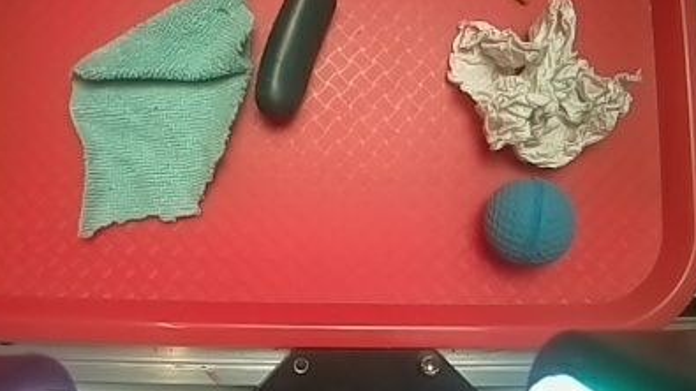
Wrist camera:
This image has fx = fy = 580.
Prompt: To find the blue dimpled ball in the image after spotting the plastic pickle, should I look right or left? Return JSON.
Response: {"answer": "right"}

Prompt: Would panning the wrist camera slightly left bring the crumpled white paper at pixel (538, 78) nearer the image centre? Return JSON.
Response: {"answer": "no"}

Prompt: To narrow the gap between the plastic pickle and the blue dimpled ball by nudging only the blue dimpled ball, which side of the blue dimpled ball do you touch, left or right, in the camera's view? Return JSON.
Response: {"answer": "right"}

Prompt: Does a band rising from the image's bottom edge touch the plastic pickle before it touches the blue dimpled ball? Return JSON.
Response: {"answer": "no"}

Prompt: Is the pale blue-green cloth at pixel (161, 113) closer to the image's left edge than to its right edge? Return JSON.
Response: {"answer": "yes"}

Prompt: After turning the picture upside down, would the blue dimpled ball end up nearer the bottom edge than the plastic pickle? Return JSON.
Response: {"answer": "no"}

